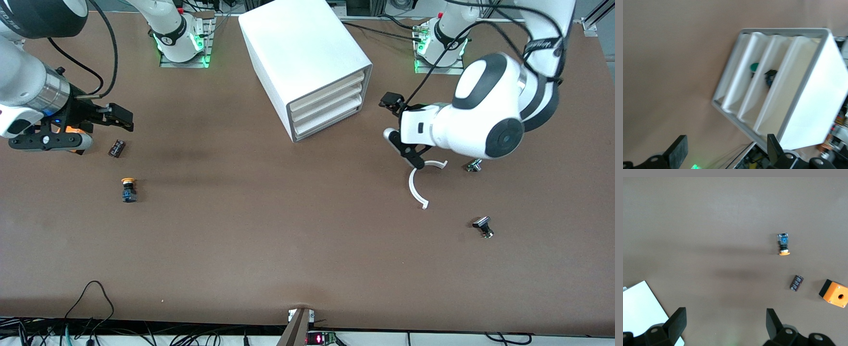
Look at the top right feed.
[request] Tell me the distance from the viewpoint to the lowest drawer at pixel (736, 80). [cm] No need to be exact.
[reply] 42 centimetres
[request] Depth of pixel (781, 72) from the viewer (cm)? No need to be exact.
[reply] 32 centimetres
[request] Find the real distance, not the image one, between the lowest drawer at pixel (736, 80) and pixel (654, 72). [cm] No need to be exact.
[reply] 23 centimetres
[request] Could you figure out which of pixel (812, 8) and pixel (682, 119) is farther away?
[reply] pixel (812, 8)
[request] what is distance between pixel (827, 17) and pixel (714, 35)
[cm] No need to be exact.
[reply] 75 centimetres
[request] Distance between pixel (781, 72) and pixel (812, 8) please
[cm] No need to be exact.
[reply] 57 centimetres
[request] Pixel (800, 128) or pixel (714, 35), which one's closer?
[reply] pixel (800, 128)
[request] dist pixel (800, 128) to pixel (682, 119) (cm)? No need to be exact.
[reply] 36 centimetres
